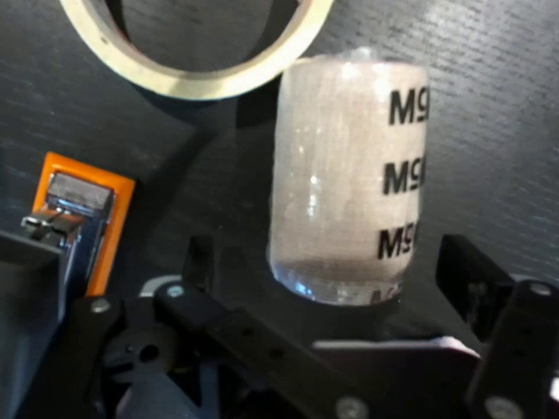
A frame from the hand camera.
How far back from the lens is the stapler seen at 8,303? 3.8 inches
Need to know if the spot at 463,268 is further from the camera than the spot at 326,340. No
Calculate the distance from the tape seen at 197,84 to the stapler seen at 8,303. 3.5 inches
what depth is the tape seen at 197,84 at 5.7 inches
Guess how far the spot at 463,121 is from the lens. 7.1 inches
Would the brown cup seen at 348,180 be farther from the viewpoint than the spot at 158,228? No
Would you say the spot at 103,215 sits under 3 inches away from the camera? No
How far does the spot at 372,187 lie from the point of view of this shot? 5.2 inches
